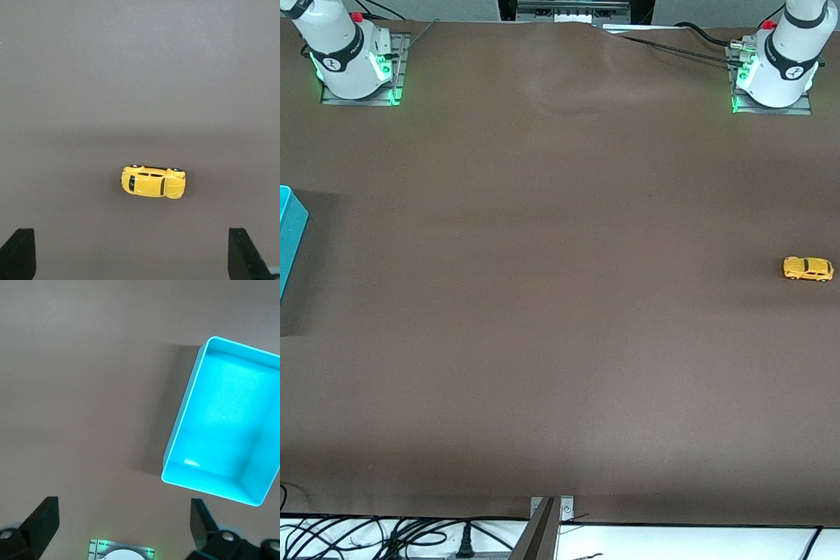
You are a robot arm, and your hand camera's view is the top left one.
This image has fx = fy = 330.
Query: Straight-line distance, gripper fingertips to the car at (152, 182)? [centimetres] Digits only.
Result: 36.1
